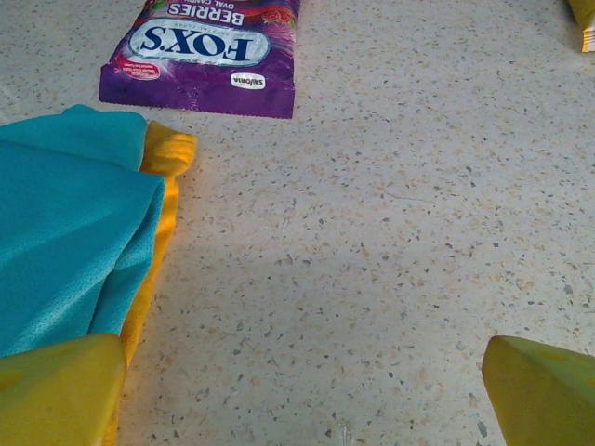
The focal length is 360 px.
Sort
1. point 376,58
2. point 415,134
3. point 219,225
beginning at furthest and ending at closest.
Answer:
point 376,58
point 415,134
point 219,225

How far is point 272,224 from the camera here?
0.659 feet

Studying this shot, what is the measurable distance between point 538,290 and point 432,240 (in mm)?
56

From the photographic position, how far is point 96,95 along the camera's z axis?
256mm

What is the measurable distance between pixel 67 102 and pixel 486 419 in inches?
12.26

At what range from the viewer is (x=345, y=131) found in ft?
0.78

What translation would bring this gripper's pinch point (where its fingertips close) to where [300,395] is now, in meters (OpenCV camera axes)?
(0.000, 0.041, 0.063)

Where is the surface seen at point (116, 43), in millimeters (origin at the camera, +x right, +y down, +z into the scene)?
(-146, -144, 288)

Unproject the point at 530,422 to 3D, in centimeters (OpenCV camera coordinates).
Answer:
(4.9, 4.2, 7.5)

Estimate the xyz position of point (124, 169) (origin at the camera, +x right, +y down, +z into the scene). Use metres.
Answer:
(-0.072, -0.022, 0.149)

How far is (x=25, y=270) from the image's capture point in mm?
120

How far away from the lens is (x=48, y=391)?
0.07 metres

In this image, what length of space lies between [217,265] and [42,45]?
0.25 m

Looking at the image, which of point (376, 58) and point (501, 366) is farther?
point (376, 58)

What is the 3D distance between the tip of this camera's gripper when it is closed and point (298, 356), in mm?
77

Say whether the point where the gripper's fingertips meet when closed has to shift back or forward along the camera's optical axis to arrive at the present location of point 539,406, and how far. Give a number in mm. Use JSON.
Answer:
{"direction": "back", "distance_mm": 21}

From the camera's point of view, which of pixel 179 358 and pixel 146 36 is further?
pixel 146 36

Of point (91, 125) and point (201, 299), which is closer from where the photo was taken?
point (91, 125)

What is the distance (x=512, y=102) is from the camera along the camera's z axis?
25.1 cm

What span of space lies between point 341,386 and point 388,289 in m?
0.05

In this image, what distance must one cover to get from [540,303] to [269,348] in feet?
0.44

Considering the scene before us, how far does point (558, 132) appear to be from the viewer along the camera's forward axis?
0.24 m

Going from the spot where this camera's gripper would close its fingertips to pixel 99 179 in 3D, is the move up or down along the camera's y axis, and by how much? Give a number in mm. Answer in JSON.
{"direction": "up", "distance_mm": 51}

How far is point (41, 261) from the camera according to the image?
12.2cm

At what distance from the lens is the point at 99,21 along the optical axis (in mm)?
305

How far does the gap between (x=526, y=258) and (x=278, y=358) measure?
13.8 centimetres

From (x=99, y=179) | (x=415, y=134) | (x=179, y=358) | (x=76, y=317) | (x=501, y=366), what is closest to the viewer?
(x=501, y=366)
